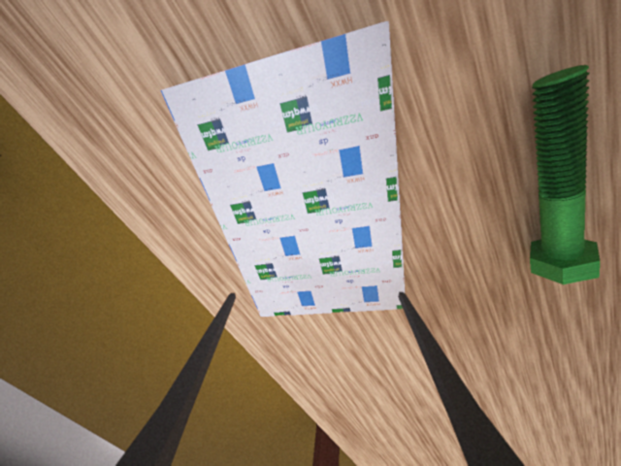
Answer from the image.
* **measured distance the book located at (304,172) to pixel (235,195) (cm):** 5.3
* **measured depth of the bolt located at (563,179) (cm):** 13.5
* **the bolt located at (563,179) distance from pixel (360,344) (cm):** 20.7
* **farther item, pixel (360,344) vs the book located at (304,172):** pixel (360,344)
* **d(pixel (585,267), pixel (448,96)) (cm):** 13.0
* **more distant of pixel (448,96) / pixel (235,195):** pixel (235,195)
* **pixel (112,170)-pixel (585,267) closer to camera:** pixel (585,267)
